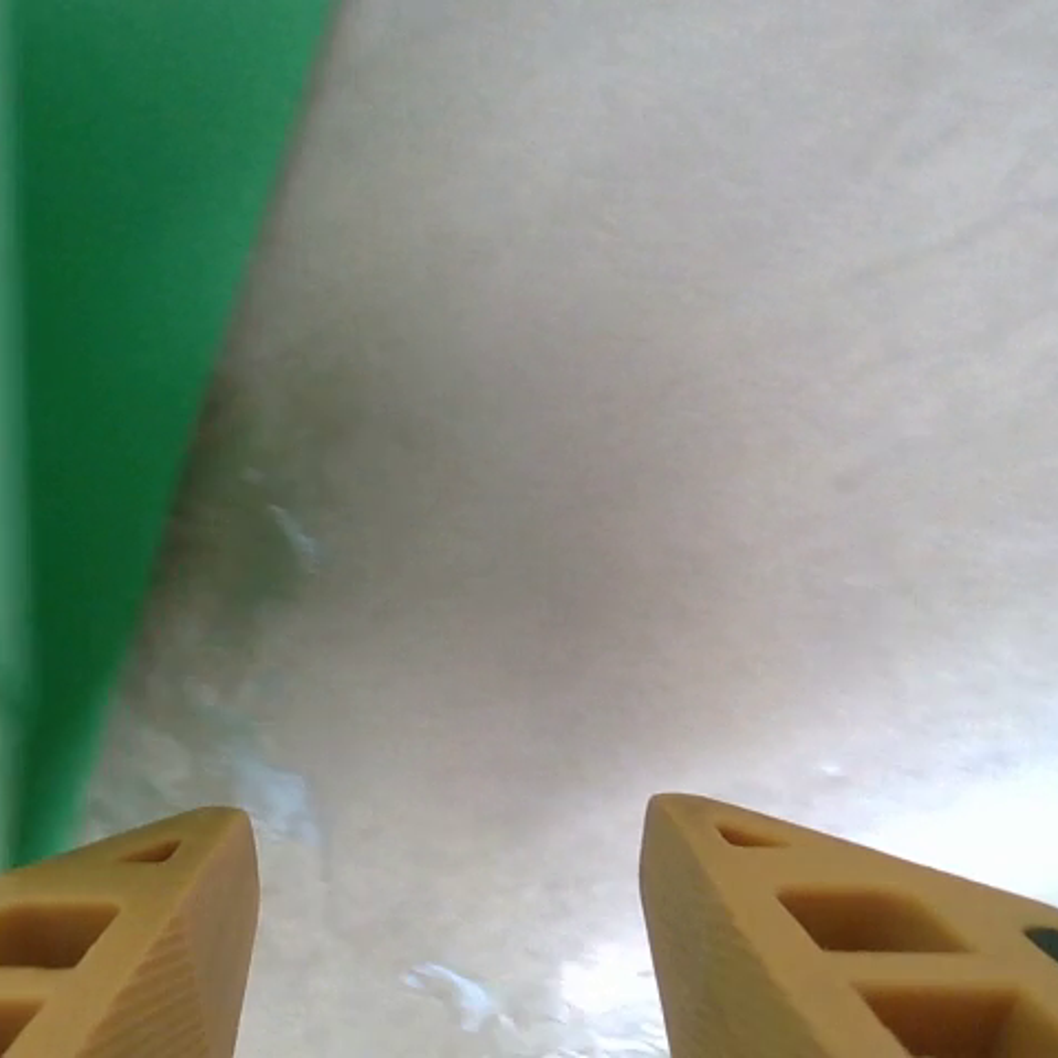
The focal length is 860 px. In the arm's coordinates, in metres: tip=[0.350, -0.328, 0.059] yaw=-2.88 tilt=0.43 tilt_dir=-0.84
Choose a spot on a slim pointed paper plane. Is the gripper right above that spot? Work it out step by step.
Slim pointed paper plane: pixel (71, 333)
Going straight down, the gripper lands at: (491, 728)
Offset right in the image ≈ -0.070 m
Offset up in the image ≈ 0.061 m
Image right, in the arm's axes = (cos(yaw), sin(yaw)) = (cos(-2.88), sin(-2.88)) = (-0.966, -0.259)
Image up, in the arm's axes = (-sin(yaw), cos(yaw)) = (0.259, -0.966)
Move = offset right · image right + offset up · image up = -0.070 · (-0.966, -0.259) + 0.061 · (0.259, -0.966) = (0.083, -0.041) m
New position = tip + move = (0.350, -0.328) + (0.083, -0.041) = (0.433, -0.369) m
Length of the move = √(0.083² + (-0.041)²) = 0.093 m
Lined up (within 0.02 m)? 0.093 ≥ 0.02, so no
